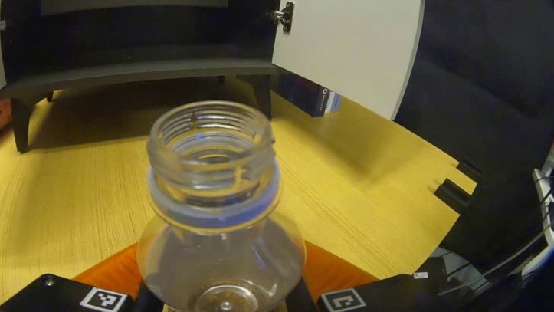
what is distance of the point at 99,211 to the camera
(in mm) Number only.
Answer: 226
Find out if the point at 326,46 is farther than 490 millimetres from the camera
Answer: no
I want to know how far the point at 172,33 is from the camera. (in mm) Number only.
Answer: 471
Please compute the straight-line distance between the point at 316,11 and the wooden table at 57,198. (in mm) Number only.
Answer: 461
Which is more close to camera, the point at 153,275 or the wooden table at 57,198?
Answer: point at 153,275
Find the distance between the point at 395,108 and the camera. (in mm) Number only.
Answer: 262
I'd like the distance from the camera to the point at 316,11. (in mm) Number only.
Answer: 294
